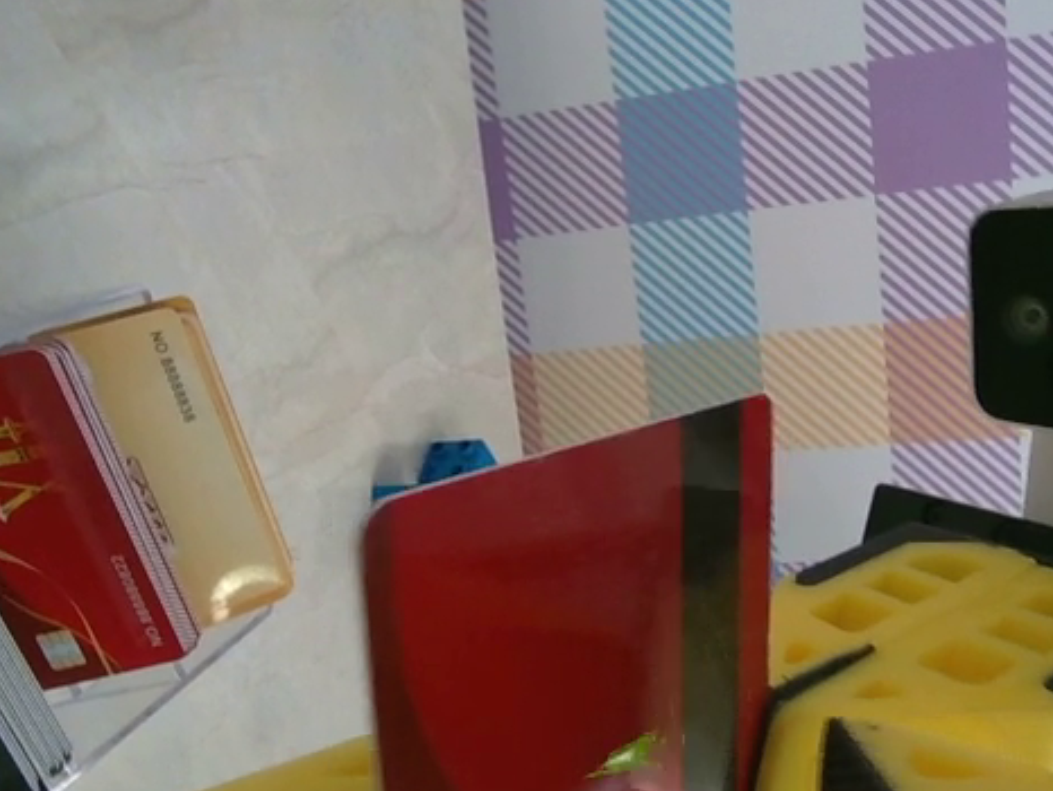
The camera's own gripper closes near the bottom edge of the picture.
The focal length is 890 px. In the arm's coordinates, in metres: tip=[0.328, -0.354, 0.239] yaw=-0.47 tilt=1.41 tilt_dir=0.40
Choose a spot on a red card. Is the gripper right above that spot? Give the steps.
Red card: at (21, 484)
Going straight down, the gripper lands: left of the image
Gap right in the image ≈ 0.054 m
Gap up in the image ≈ 0.063 m
Image right, in the arm's axes = (cos(yaw), sin(yaw)) = (cos(-0.47), sin(-0.47)) = (0.892, -0.453)
Image up, in the arm's axes = (-sin(yaw), cos(yaw)) = (0.453, 0.892)
Move = gap right × image right + gap up × image up = 0.054 × (0.892, -0.453) + 0.063 × (0.453, 0.892) = (0.077, 0.032) m
New position = tip + move = (0.328, -0.354) + (0.077, 0.032) = (0.405, -0.322) m
Length of the move = √(0.077² + 0.032²) = 0.083 m
Lined up (within 0.02 m)? 0.083 ≥ 0.02, so no
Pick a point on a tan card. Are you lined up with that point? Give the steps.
Tan card: at (163, 398)
Going straight down, the gripper lands: left of the image
Gap right in the image ≈ 0.073 m
Gap up in the image ≈ 0.092 m
Image right, in the arm's axes = (cos(yaw), sin(yaw)) = (cos(-0.47), sin(-0.47)) = (0.892, -0.453)
Image up, in the arm's axes = (-sin(yaw), cos(yaw)) = (0.453, 0.892)
Move = gap right × image right + gap up × image up = 0.073 × (0.892, -0.453) + 0.092 × (0.453, 0.892) = (0.107, 0.049) m
New position = tip + move = (0.328, -0.354) + (0.107, 0.049) = (0.435, -0.305) m
Length of the move = √(0.107² + 0.049²) = 0.118 m
Lined up (within 0.02 m)? 0.118 ≥ 0.02, so no
